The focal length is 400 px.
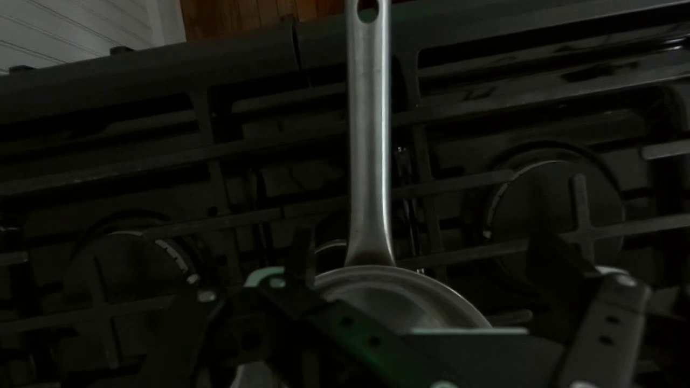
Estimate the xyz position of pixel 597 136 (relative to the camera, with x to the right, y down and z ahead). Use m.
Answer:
(0.206, -0.049, 0.327)

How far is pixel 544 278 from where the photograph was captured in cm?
14.6

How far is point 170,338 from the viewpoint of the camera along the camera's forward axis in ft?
0.300

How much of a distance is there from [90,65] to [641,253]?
0.452 m

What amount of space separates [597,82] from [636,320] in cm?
22.6

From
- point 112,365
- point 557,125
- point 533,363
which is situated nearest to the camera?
point 533,363

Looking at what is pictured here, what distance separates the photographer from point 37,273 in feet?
1.158

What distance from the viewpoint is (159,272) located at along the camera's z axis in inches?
13.00

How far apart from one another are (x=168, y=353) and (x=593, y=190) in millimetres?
326

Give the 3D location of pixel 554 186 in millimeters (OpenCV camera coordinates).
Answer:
(164, -8, 314)

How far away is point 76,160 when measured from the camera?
12.75 inches

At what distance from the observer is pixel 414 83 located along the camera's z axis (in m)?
0.274

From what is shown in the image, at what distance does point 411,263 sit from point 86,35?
0.829 m

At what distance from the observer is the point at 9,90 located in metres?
0.278

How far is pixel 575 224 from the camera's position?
277mm

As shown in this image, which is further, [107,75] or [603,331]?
[107,75]

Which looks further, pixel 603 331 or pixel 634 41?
pixel 634 41

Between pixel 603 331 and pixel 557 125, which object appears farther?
pixel 557 125

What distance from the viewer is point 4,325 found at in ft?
1.022

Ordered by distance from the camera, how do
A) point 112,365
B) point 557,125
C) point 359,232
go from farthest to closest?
point 557,125, point 112,365, point 359,232

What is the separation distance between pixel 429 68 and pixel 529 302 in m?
0.209

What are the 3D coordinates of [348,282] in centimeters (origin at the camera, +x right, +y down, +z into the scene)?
(0.0, 4.6, 21.0)
